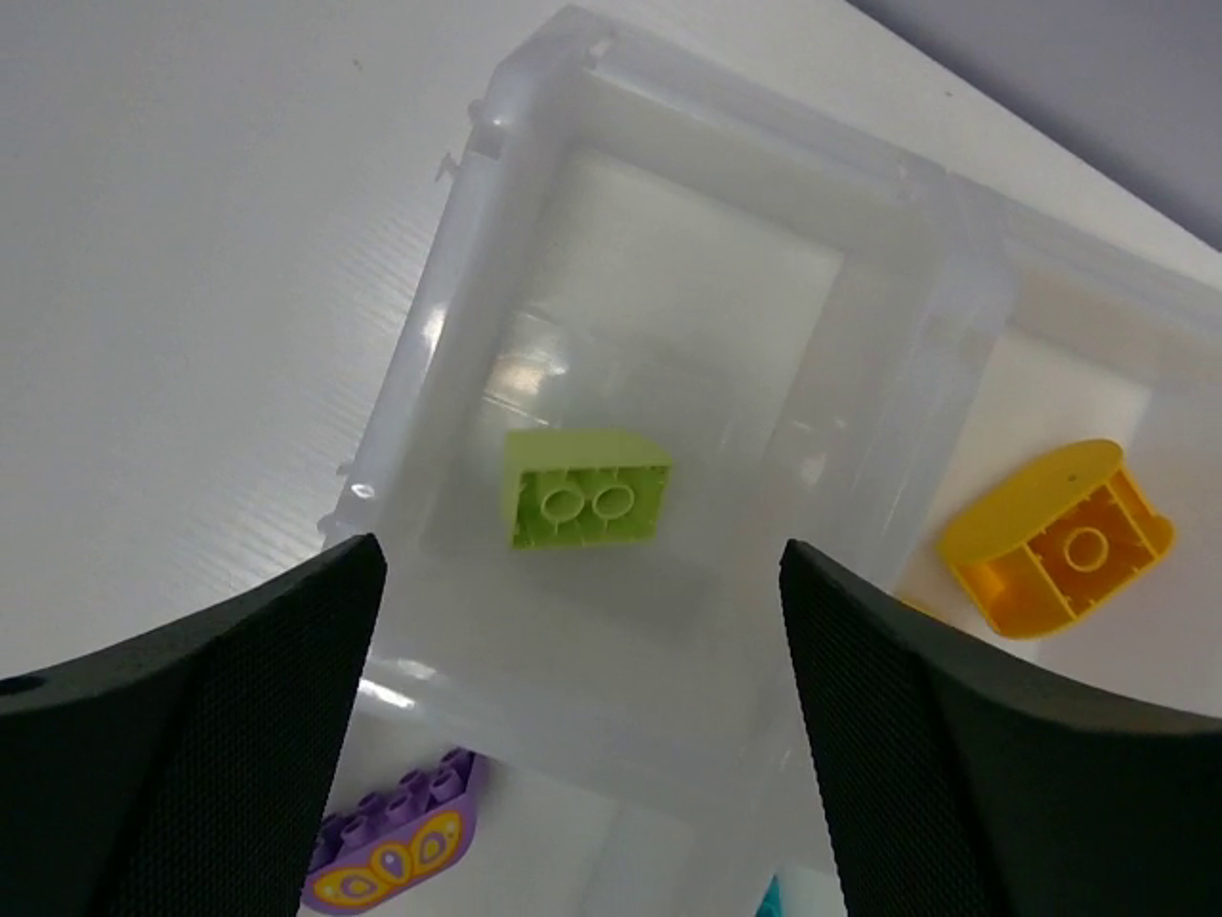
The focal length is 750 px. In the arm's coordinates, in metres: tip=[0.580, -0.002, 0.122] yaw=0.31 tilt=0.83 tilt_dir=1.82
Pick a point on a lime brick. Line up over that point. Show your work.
Lime brick: at (589, 490)
Spot straight below the gripper: (575, 516)
Offset right in the image ≈ 0.004 m
Offset up in the image ≈ 0.007 m
Image right, in the arm's axes = (cos(yaw), sin(yaw)) = (cos(0.31), sin(0.31)) = (0.952, 0.305)
Image up, in the arm's axes = (-sin(yaw), cos(yaw)) = (-0.305, 0.952)
Move = offset right × image right + offset up × image up = 0.004 × (0.952, 0.305) + 0.007 × (-0.305, 0.952) = (0.002, 0.008) m
Goal = tip + move = (0.580, -0.002) + (0.002, 0.008) = (0.582, 0.006) m
Length of the move = √(0.002² + 0.008²) = 0.008 m
Already lined up (within 0.02 m)? 0.008 < 0.02, so yes
